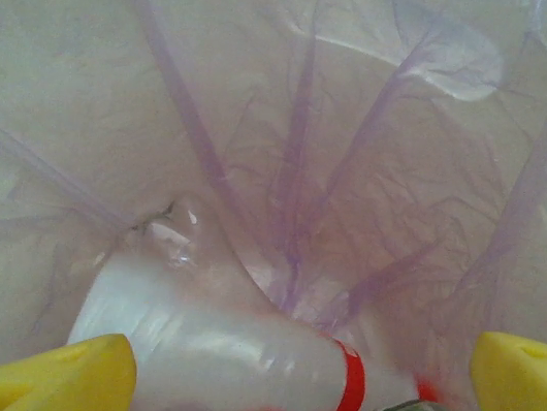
With respect to the fingers, the bin near column 396, row 129 is located on the right.
Along the gripper's pointing direction, the bin near column 396, row 129 lies ahead of the fingertips by 111 millimeters.
In the wrist camera image, the vertical offset of the bin near column 396, row 129 from the gripper's pointing line is 23 millimeters up.
